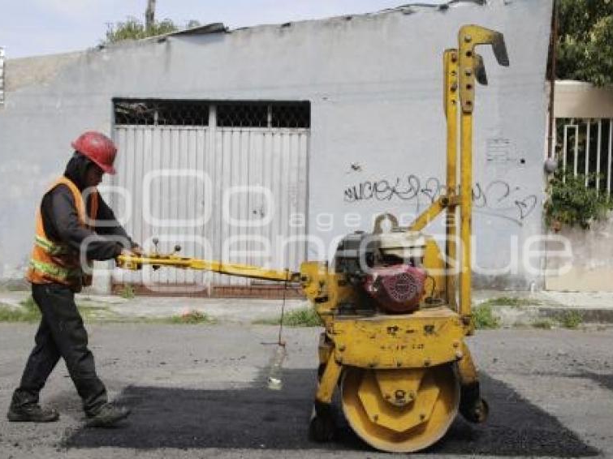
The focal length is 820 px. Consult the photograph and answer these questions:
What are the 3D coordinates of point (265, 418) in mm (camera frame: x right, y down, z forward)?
(-273, 1249, 5431)

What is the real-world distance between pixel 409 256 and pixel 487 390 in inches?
77.9

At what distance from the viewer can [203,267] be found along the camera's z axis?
16.8ft

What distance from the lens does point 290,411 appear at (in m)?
5.62

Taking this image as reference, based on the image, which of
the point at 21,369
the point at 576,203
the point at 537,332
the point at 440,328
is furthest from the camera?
the point at 576,203

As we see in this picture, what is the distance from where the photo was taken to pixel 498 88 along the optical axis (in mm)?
11210

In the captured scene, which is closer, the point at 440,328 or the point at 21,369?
the point at 440,328

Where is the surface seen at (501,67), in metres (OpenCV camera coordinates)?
(2.64, -2.19, 11.15)

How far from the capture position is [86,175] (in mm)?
5278

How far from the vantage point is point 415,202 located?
11.3 metres

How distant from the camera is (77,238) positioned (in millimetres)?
4981

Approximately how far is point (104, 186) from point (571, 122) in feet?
21.4

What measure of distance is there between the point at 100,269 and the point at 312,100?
12.2 ft

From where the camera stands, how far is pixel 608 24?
11.3m

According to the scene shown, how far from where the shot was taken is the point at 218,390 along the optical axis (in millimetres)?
6229

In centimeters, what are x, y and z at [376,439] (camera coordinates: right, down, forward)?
(41, 122, 479)

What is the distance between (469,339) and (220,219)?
4212 millimetres

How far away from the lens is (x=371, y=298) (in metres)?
4.88

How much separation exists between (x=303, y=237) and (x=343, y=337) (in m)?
6.76

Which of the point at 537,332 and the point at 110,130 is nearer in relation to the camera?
the point at 537,332

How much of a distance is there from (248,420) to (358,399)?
91 cm

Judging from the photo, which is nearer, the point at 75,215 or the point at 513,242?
the point at 75,215

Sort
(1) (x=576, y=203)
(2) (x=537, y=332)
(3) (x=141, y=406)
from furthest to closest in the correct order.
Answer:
(1) (x=576, y=203) > (2) (x=537, y=332) > (3) (x=141, y=406)
